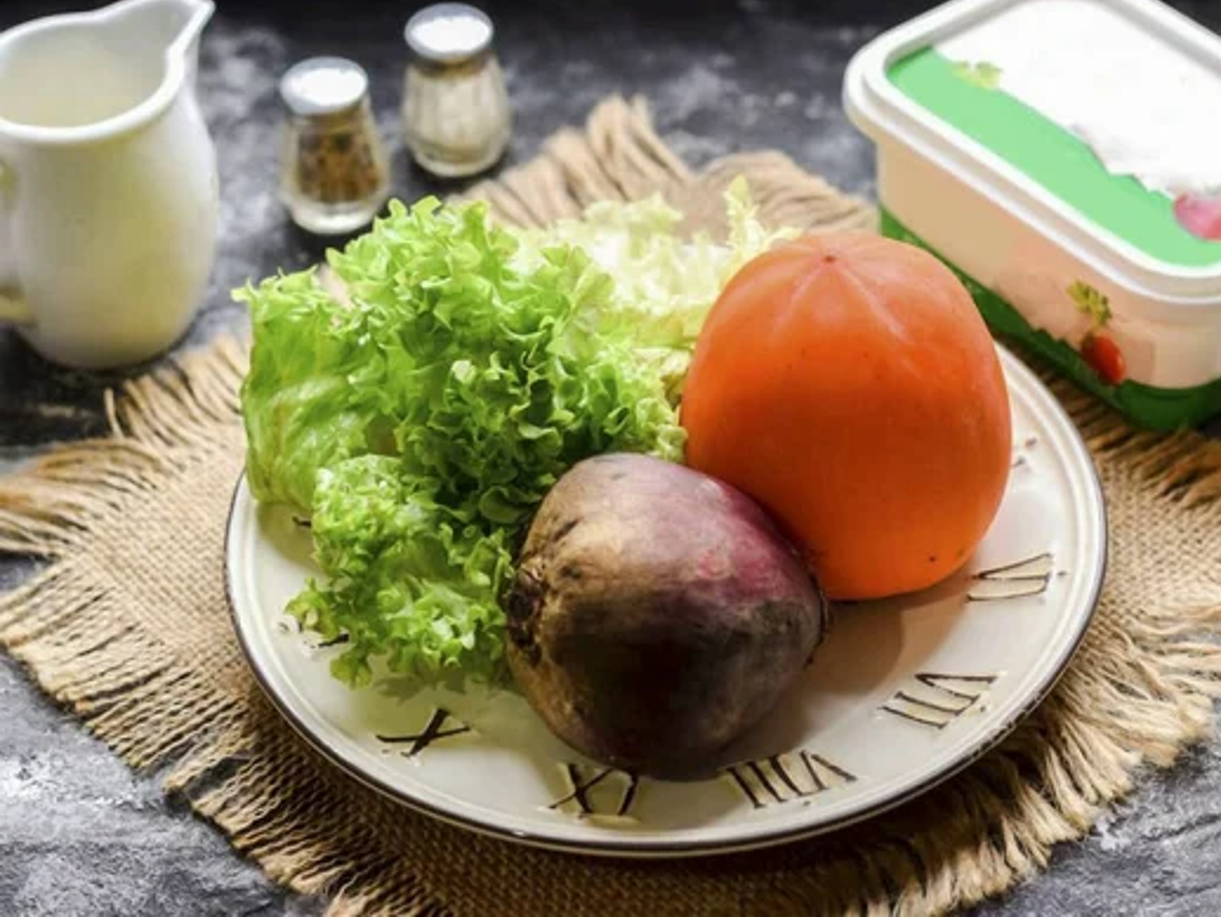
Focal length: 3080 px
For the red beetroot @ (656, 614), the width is 7.4 centimeters.
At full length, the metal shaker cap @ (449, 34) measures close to 2.9 centimeters.
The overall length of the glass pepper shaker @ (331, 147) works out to 5.6 centimeters.
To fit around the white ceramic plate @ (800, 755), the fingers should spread 19.7 centimeters.
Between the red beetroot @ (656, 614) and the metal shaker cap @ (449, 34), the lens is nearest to the red beetroot.
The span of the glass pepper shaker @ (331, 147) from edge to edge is 3.2 centimeters.
